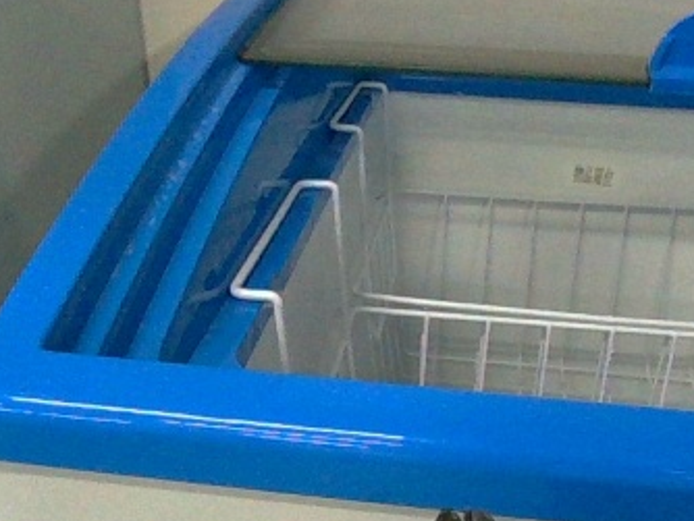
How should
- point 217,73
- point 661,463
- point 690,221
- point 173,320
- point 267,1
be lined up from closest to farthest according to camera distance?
point 661,463 < point 173,320 < point 217,73 < point 267,1 < point 690,221

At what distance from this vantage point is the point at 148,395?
24.3 centimetres

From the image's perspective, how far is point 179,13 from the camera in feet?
2.657

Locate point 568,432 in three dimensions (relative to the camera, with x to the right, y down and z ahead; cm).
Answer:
(6.2, 4.8, 22.5)

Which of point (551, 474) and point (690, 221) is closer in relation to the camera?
point (551, 474)

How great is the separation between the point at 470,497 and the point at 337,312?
271 millimetres

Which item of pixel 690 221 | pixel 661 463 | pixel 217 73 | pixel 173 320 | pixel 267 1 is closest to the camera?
pixel 661 463

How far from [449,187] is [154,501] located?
21.18 inches

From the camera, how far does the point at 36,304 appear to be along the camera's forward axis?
0.277m

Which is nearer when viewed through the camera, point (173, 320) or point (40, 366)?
point (40, 366)

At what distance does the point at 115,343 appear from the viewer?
284 millimetres

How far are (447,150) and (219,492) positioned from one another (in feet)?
1.739

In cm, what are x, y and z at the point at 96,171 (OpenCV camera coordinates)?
(-9.7, -3.4, 33.5)

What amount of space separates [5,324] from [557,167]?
0.549 meters

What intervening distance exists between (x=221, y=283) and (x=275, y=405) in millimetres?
123

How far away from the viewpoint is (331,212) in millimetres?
480

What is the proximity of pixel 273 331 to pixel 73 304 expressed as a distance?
9.7 centimetres

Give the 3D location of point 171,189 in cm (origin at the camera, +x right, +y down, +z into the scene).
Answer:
(-7.1, -2.8, 34.8)

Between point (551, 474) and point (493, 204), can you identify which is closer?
point (551, 474)

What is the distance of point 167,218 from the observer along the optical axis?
33.3 cm

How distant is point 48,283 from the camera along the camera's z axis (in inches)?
11.19

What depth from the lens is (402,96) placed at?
28.33 inches

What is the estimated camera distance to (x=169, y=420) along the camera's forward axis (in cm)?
23.7
